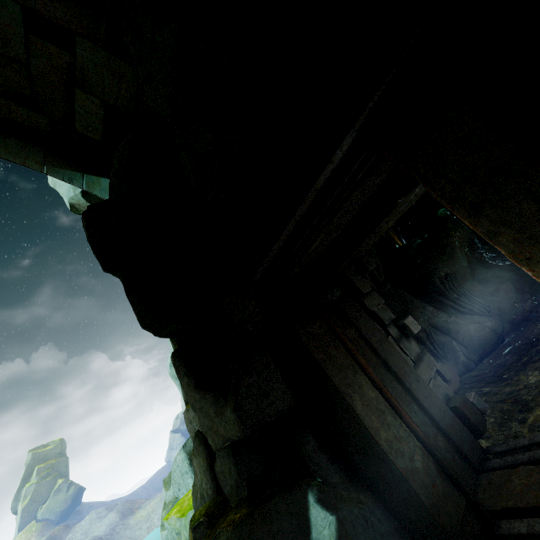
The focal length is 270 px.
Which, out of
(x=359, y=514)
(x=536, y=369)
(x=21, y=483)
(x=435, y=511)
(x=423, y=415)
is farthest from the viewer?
(x=21, y=483)

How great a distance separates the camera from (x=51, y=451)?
60.1 meters

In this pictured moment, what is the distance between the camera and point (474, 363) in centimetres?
714

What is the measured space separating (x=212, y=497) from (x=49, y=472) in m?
79.0

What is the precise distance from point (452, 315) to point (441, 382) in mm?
4234

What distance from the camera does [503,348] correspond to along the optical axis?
23.6 ft

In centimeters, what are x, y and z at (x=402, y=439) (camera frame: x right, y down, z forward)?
(150, 192, 307)

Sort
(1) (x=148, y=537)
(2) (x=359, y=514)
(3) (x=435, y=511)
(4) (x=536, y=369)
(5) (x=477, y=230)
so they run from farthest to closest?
(1) (x=148, y=537), (4) (x=536, y=369), (2) (x=359, y=514), (3) (x=435, y=511), (5) (x=477, y=230)

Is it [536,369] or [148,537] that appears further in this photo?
[148,537]

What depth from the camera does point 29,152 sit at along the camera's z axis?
5031mm

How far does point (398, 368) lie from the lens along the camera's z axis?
4219mm

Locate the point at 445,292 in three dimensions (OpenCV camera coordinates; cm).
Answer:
(623, 79, 955)

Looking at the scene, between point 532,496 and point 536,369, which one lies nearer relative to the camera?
point 532,496

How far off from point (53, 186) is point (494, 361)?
41.9 ft

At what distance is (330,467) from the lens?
10.9 ft

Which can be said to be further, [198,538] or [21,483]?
[21,483]

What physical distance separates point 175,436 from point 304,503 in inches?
3045

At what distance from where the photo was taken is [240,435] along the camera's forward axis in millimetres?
3324

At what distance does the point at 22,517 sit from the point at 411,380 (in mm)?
80557

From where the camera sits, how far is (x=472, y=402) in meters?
4.55

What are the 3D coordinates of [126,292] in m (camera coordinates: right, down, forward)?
(-2.00, 0.31, 3.78)

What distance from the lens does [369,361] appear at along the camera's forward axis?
161 inches

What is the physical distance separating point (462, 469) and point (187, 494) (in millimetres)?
9294
